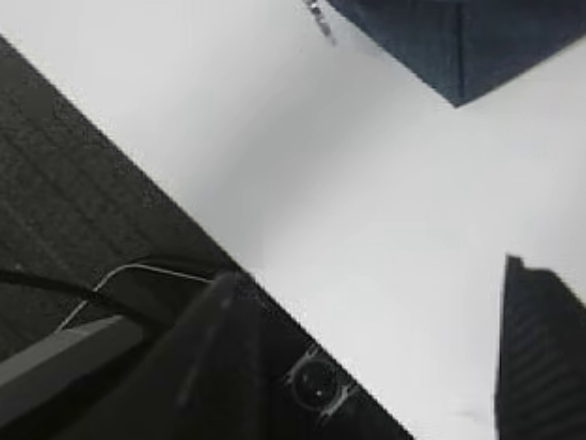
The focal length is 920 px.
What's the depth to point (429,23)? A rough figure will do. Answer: Maybe 34 centimeters.
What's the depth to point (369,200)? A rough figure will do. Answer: Maybe 40 centimeters.
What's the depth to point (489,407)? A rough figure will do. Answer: Maybe 38 centimeters.
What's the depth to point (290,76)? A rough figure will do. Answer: Maybe 42 centimeters.
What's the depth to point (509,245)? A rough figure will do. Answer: Maybe 39 centimeters.
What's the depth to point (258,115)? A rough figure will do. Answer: Maybe 42 centimeters.
